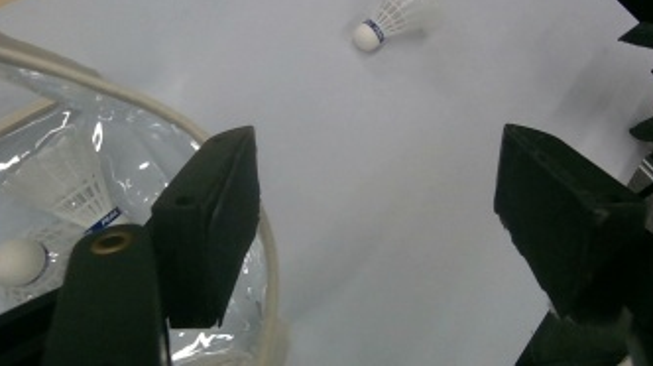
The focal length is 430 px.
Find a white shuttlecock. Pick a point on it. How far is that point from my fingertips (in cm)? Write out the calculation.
Where the fingertips would meet: pixel (373, 158), depth ≈ 11.4 cm
White shuttlecock: pixel (404, 14), depth ≈ 39.5 cm
Ahead = object depth − fingertip depth = 39.5 − 11.4 = 28.1 cm
Right of the fingertips ≈ 5.3 cm
Down from the fingertips ≈ -11.4 cm
Distance = √(ahead² + right² + down²) = √(28.1² + 5.3² + (-11.4)²) = 30.8 cm
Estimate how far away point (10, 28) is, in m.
0.330
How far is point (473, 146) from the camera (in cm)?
41.7
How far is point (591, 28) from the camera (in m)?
0.511
